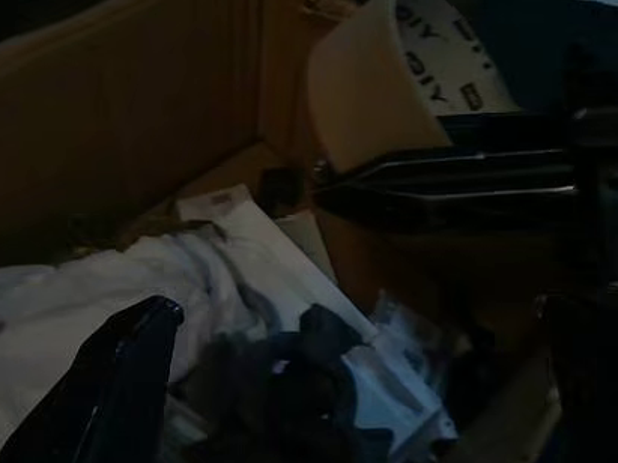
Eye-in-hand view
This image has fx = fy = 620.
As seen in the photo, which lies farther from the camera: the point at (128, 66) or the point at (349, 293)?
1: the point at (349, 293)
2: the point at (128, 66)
1
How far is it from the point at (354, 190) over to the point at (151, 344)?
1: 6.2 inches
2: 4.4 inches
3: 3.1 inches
3
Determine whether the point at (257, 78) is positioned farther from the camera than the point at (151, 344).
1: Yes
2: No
1
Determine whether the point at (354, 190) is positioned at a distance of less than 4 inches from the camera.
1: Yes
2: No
2
